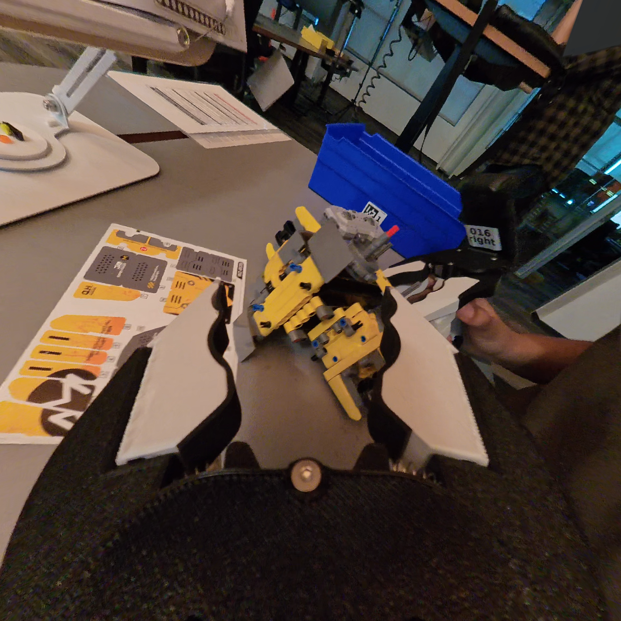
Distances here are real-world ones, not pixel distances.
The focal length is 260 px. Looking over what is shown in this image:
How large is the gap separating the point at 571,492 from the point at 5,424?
36.8 cm

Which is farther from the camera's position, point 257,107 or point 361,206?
point 257,107

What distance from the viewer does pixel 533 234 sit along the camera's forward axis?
4056 millimetres

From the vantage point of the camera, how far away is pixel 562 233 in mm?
3750

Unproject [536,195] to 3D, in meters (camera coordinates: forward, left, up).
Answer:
(1.586, -1.375, 0.698)

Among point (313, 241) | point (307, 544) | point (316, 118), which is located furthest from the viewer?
point (316, 118)

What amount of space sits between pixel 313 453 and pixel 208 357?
15.1 cm

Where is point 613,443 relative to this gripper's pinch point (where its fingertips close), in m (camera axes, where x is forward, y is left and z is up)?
(0.039, -0.223, -0.113)

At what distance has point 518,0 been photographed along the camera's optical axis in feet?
14.010

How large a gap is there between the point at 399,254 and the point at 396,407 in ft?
1.504

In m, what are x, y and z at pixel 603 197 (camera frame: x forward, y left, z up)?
(3.645, -4.093, 1.581)

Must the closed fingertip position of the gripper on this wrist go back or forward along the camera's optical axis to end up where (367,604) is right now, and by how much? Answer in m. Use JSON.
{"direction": "back", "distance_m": 0.115}

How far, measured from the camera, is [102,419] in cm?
6.6

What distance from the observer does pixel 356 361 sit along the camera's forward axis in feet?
0.644

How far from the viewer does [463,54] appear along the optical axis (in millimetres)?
1145

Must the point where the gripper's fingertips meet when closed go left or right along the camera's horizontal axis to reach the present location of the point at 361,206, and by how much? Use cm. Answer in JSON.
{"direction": "right", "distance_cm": 9.0}

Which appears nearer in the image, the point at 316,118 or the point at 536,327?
the point at 536,327

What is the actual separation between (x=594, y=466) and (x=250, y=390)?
0.862 feet

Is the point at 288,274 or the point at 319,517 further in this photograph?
the point at 288,274

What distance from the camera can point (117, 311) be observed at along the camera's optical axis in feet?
0.656

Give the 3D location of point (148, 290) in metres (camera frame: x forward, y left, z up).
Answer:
(0.221, 0.138, 0.017)

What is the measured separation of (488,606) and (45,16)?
301 mm

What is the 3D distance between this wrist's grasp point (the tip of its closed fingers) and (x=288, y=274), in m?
0.038

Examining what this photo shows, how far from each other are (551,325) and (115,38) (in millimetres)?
3534

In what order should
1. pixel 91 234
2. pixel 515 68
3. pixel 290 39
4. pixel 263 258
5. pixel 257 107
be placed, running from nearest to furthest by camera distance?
pixel 91 234, pixel 263 258, pixel 515 68, pixel 290 39, pixel 257 107

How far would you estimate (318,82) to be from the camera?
438.8cm

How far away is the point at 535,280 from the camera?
3.493 m
